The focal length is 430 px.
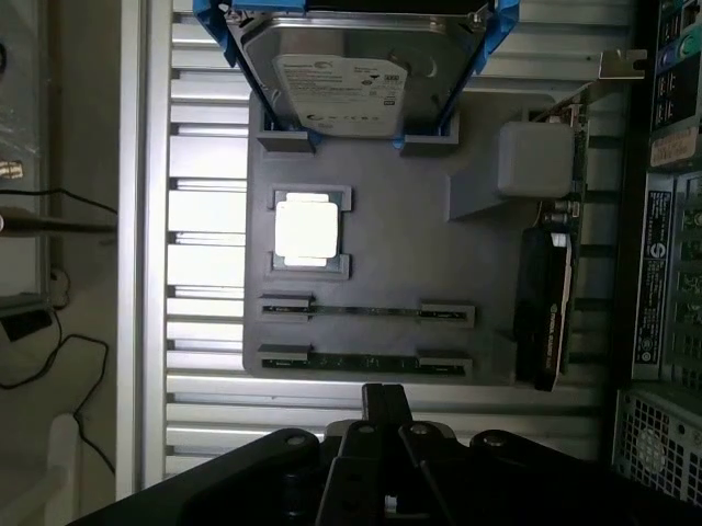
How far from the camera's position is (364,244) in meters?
0.30

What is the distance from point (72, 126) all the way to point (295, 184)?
3.690 feet

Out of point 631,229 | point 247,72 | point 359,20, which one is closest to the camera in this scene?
point 359,20

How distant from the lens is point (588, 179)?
305 mm

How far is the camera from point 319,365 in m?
0.29

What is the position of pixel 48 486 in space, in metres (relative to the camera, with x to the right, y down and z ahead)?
(-0.798, 0.578, 1.131)

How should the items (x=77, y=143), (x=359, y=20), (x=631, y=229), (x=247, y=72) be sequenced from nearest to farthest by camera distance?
1. (x=359, y=20)
2. (x=247, y=72)
3. (x=631, y=229)
4. (x=77, y=143)

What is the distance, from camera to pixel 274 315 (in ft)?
0.93

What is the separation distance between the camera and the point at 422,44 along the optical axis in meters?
0.17

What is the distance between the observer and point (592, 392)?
311 millimetres

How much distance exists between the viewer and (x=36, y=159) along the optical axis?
1.02 metres

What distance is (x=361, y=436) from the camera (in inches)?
4.14

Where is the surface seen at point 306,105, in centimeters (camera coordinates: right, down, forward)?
(-2.4, -9.0, 23.9)

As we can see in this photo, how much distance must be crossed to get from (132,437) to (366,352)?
185mm

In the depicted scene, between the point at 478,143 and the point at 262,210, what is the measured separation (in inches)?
6.25

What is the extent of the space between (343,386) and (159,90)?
25.3 cm

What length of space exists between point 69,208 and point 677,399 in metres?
1.31

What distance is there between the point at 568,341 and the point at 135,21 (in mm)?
356

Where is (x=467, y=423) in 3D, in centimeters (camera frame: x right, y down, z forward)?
(8.6, 11.3, 31.3)

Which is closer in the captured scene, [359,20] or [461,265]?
[359,20]

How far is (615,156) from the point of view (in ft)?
0.99

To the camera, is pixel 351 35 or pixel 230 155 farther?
pixel 230 155
